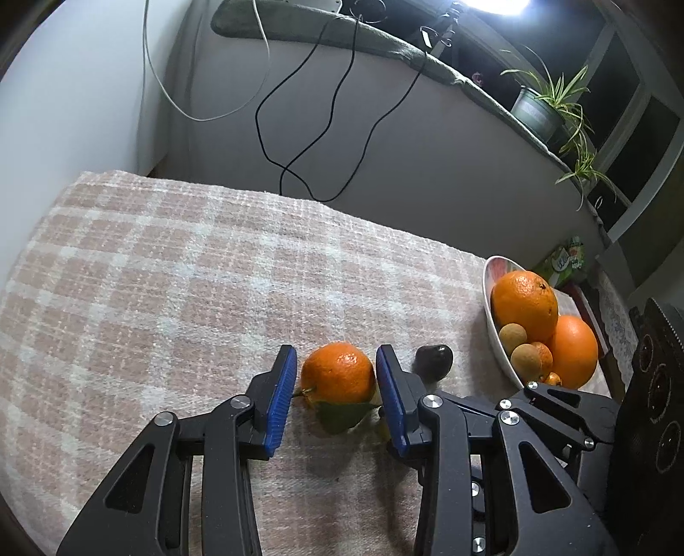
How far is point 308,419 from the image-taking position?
123mm

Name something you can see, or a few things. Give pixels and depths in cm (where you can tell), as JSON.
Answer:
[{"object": "potted plant", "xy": [539, 107]}, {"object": "mandarin", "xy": [338, 372], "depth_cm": 11.2}, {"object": "checked cloth", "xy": [193, 278], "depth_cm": 14.2}, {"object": "green leaf", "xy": [342, 415], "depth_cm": 11.0}]

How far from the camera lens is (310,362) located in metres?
0.12

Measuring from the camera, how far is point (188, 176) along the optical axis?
1.448 feet

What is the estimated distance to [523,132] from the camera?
0.40 m

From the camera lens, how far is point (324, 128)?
1.306 feet

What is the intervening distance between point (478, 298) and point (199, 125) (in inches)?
20.10

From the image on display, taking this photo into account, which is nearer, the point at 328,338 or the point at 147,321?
the point at 147,321

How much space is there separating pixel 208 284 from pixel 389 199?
49.4 cm

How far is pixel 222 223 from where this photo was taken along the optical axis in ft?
0.58

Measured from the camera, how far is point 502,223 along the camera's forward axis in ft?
2.08

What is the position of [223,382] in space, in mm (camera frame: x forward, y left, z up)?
(118, 57, -49)

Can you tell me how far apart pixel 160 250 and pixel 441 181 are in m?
0.55

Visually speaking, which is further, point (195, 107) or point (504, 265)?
point (195, 107)

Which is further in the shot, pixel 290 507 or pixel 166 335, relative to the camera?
pixel 166 335

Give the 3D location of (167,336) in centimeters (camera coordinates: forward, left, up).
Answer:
(11.7, 9.0, -2.8)

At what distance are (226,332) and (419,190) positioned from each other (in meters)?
0.53

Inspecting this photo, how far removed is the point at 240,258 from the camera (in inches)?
6.49
